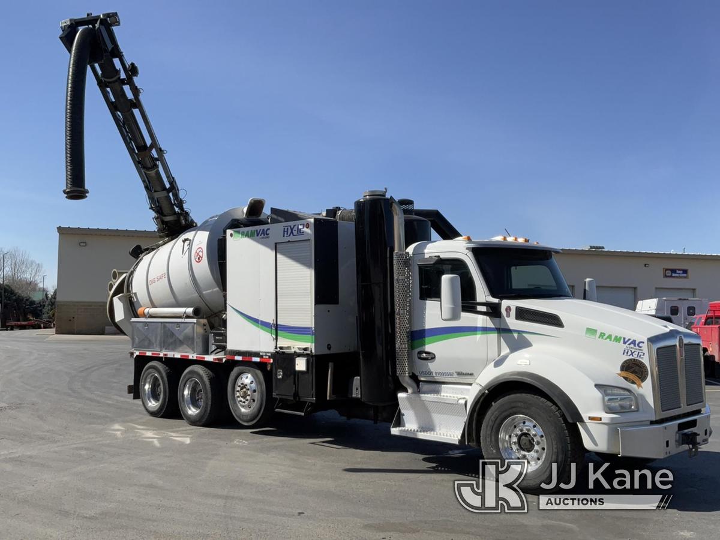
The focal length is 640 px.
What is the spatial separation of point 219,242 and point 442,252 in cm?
486

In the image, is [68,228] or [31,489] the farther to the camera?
[68,228]

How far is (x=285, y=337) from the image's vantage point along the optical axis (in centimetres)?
903

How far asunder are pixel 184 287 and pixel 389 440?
462 centimetres

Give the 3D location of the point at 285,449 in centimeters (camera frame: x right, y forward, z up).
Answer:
(-104, 891, -250)

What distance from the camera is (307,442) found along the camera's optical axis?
939 centimetres

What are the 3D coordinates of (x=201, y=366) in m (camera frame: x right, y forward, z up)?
(-2.65, 10.68, -1.61)

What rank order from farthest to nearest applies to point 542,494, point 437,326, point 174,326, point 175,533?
point 174,326
point 437,326
point 542,494
point 175,533

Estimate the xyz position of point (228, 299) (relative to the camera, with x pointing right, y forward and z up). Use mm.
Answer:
(-2073, 10094, -470)

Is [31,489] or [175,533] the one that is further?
[31,489]

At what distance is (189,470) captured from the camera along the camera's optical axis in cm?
762

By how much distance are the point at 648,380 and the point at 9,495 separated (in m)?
6.51

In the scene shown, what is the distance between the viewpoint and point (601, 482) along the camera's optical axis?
23.0ft

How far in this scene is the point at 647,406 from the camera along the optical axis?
612 centimetres

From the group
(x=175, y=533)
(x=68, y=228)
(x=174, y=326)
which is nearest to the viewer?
(x=175, y=533)

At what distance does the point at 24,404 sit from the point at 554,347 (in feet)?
36.4

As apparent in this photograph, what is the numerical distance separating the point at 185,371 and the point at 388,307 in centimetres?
467

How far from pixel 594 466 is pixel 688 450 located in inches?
50.0

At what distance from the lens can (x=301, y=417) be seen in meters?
11.6

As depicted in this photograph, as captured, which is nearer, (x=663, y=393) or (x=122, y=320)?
(x=663, y=393)

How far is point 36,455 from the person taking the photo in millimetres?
8469

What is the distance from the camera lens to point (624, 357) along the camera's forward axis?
627 cm

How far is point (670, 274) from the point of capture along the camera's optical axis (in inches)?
1459
